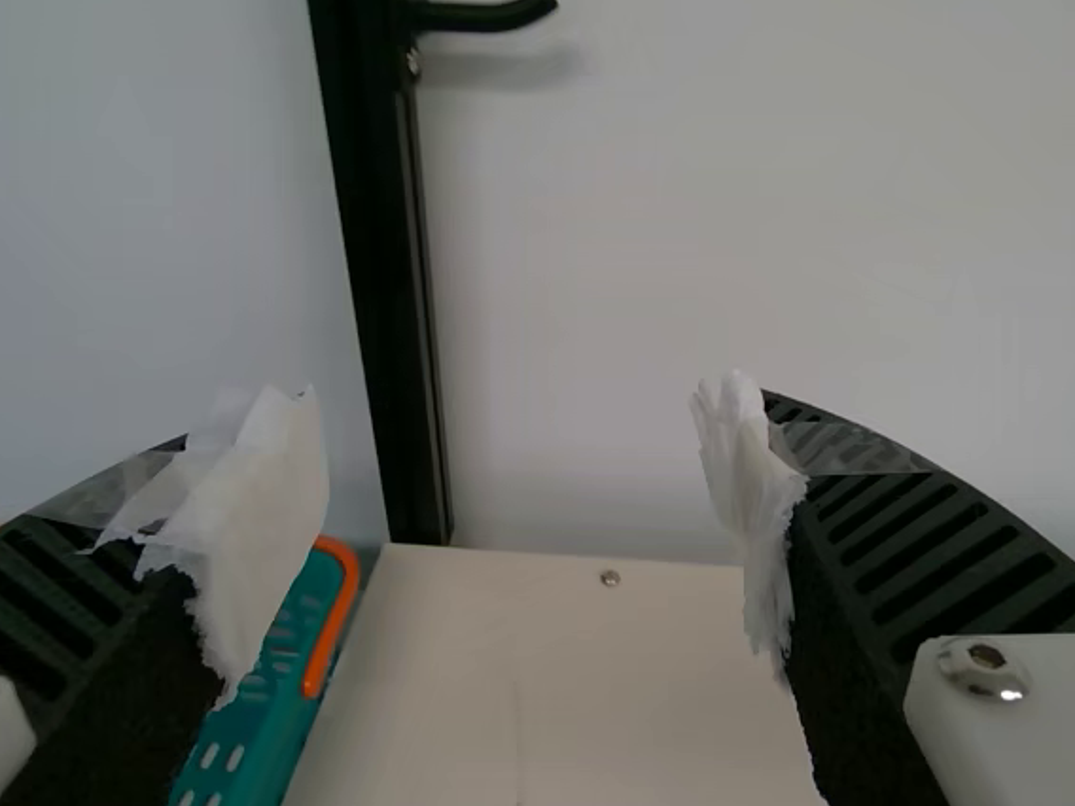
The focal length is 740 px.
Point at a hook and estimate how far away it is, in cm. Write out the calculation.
Position in the image: (493, 17)
Opposite edges: (401, 18), (557, 5)
Span in pixels = sqrt((557 - 401)^2 + (18 - 5)^2) = 157 px
True span ≈ 8.1 cm
Distance from the camera = focal length * true span / span in pixels = 740 * 8.1 / 157 = 38.2 cm
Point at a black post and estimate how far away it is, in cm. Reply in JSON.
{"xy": [373, 239], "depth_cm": 43.4}
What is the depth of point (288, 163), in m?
0.462
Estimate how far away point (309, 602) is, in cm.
49.5
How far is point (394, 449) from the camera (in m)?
0.514
